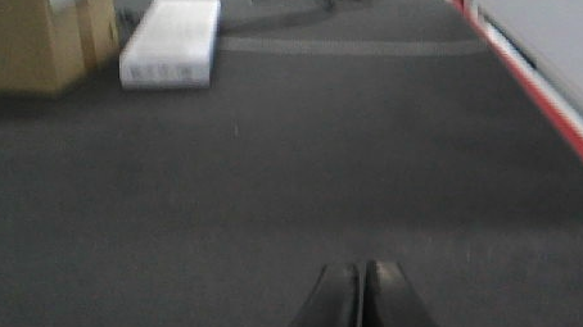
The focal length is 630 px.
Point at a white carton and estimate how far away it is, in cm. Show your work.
Location: (171, 49)
Edge pixels: (130, 39), (213, 39)
Span in the image = 213 - 130 = 83 px
Actual span ≈ 14.7 cm
Depth = focal length * actual span / span in the image = 630 * 14.7 / 83 = 111.6 cm
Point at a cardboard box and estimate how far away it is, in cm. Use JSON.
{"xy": [17, 45], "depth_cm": 96.0}
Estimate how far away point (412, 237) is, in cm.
62.9
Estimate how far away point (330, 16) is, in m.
1.617
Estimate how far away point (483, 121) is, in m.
0.935
